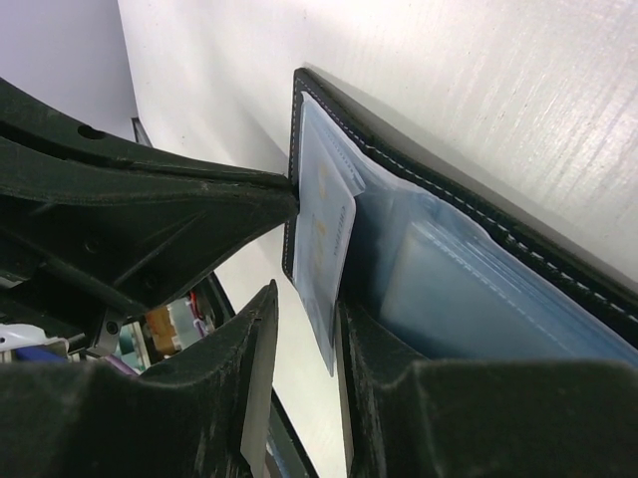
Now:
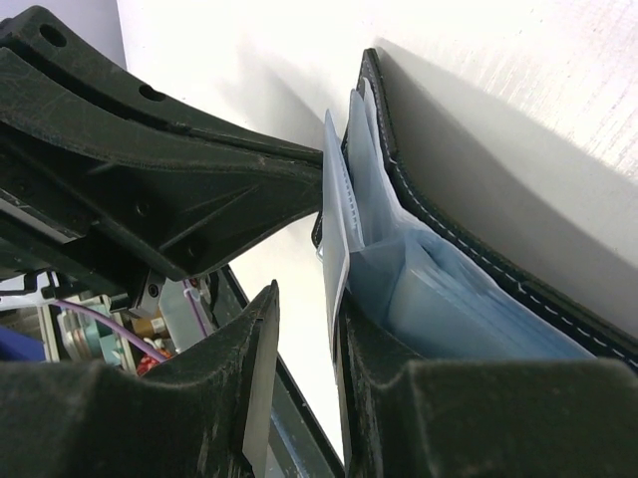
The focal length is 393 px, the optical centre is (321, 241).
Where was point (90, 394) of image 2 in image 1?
on the gripper
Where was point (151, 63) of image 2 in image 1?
[145, 91]
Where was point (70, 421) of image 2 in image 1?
on the gripper
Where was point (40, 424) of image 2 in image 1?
on the gripper
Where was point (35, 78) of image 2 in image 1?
out of view
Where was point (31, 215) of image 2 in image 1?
out of view
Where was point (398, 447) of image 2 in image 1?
on the gripper
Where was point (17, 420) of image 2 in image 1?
on the gripper
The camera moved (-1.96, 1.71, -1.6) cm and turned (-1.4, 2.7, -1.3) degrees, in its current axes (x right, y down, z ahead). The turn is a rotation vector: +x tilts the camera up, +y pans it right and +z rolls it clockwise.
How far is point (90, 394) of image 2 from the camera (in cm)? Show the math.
Match in image 1: it moves with the camera, so can't triangulate
Depth by eye: about 3.4 cm
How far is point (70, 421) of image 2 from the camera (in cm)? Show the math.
Match in image 1: it moves with the camera, so can't triangulate
Depth by eye: about 3.2 cm
